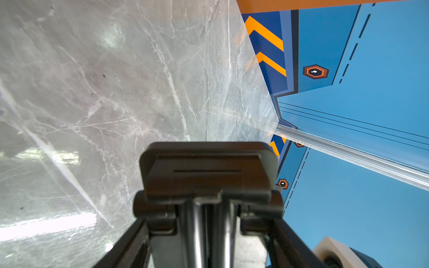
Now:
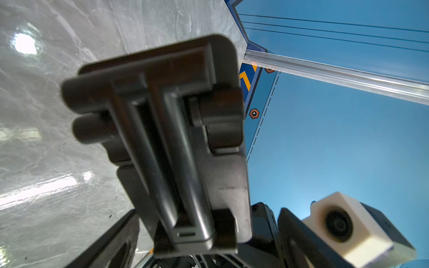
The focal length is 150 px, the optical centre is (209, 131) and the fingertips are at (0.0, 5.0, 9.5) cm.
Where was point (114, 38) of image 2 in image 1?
[203, 127]
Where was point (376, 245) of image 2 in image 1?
out of view
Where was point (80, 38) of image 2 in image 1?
[187, 129]
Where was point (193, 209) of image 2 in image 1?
out of view
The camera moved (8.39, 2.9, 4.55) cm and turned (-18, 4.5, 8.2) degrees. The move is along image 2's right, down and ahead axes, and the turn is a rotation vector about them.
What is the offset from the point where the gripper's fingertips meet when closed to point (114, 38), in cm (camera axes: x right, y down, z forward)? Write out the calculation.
In image 1: (203, 127)
Lens distortion: small
Corrected for the turn = (203, 127) rotated by (18, -4.5, -8.2) degrees = (186, 80)
Disparity in x = 186 - 114 = 72 px
Pixels from centre = 186 - 209 = -23 px
Depth = (focal length * move right - pixels from centre * move ahead) / disparity = (150 * 8.39 - (-23) * 4.55) / 72 = (1258.5 - (-104.65)) / 72 = 1363.15 / 72 = 18.9 cm
Right of the camera ≈ -12.0 cm
Down from the camera ≈ -11.0 cm
From the fingertips = (right, down, depth) - fingertips = (-12.0, -11.0, 18.9) - (0.0, 5.0, 9.5) = (-12.0, -16.0, 9.4) cm
Is that point where the fingertips would close? no
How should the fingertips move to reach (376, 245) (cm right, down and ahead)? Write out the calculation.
In image 1: out of view, so can't triangulate
Estimated depth ≈ 9.2 cm
Right of the camera ≈ 10.3 cm
Down from the camera ≈ 6.5 cm
From the fingertips = (right, down, depth) - fingertips = (10.3, 6.5, 9.2) - (0.0, 5.0, 9.5) = (10.3, 1.5, -0.3) cm
Is that point where the fingertips would close? no
